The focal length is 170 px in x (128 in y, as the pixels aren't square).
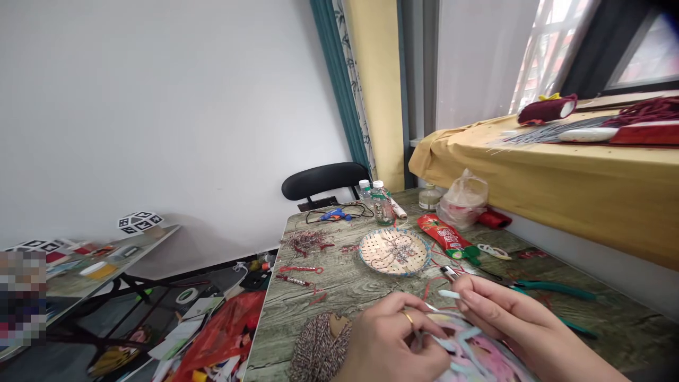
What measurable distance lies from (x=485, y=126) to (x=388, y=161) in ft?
1.108

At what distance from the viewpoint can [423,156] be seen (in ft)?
1.974

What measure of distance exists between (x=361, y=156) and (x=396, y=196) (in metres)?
0.309

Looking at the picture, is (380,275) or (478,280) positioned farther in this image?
(380,275)

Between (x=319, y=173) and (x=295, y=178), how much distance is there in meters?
0.128

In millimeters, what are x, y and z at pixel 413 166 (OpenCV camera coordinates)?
(289, -127, 651)

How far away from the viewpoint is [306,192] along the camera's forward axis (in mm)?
967

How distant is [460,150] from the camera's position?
46.4 centimetres

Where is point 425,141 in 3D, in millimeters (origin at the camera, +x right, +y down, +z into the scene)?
(299, -232, 581)

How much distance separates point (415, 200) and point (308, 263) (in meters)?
0.536

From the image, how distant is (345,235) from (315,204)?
0.564 metres

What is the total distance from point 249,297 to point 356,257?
2.981 feet

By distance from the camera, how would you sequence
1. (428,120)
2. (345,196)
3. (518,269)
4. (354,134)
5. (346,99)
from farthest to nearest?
(345,196) > (354,134) > (346,99) > (428,120) > (518,269)

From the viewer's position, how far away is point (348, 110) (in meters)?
0.707

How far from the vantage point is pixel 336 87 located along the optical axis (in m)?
0.692

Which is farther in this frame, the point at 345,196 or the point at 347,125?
the point at 345,196

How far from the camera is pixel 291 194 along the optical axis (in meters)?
0.911

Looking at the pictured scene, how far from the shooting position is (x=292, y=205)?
111.1cm

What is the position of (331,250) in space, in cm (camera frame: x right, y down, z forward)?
(-2.5, 25.2, 53.9)

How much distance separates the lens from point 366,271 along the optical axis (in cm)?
44.0

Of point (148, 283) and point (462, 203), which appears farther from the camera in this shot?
point (148, 283)

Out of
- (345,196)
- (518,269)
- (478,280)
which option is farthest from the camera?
(345,196)

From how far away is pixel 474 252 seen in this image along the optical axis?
433mm
